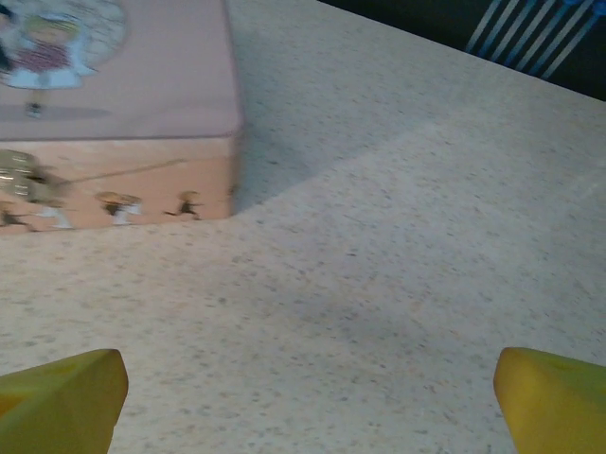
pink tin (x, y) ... column 114, row 96
